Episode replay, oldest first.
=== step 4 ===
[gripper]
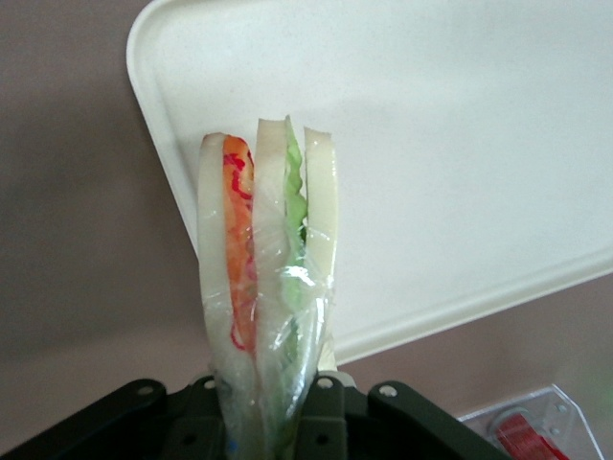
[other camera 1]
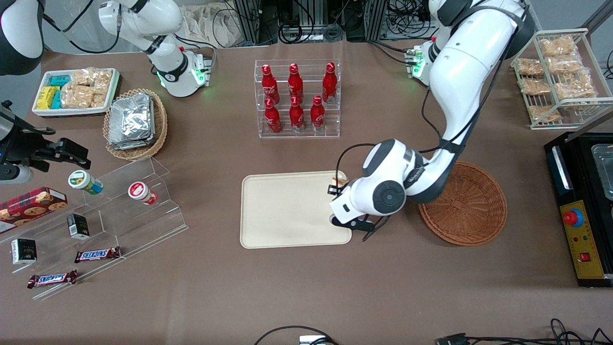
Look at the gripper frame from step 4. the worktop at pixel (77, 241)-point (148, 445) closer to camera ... point (148, 445)
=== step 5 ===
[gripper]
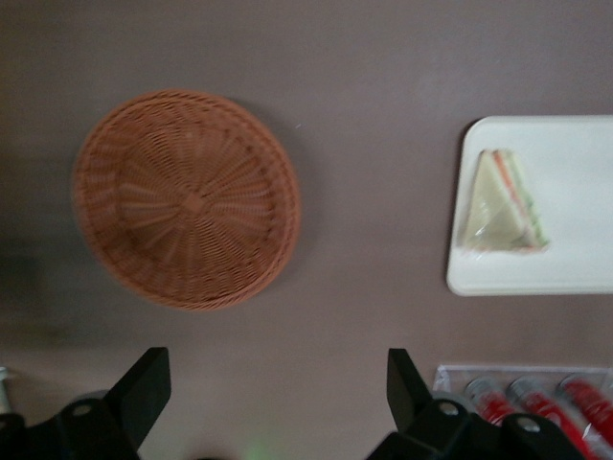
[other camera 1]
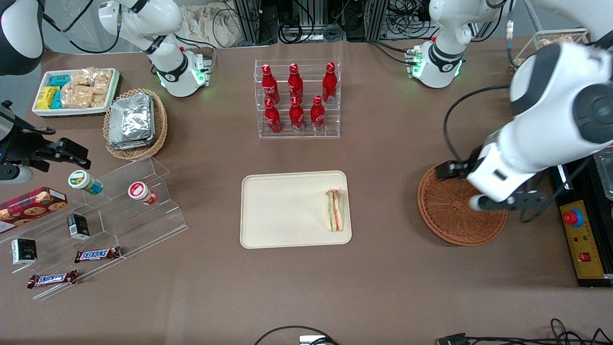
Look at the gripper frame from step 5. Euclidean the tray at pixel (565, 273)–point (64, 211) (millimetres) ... 764
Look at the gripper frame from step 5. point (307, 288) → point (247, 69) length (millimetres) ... 323
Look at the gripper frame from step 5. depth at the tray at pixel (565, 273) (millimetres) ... 579
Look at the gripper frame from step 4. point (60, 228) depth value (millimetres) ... 219
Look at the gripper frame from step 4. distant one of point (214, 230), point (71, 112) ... point (71, 112)
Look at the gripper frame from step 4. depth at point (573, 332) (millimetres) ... 387
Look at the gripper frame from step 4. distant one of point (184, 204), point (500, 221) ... point (500, 221)
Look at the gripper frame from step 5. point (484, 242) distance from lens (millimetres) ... 548
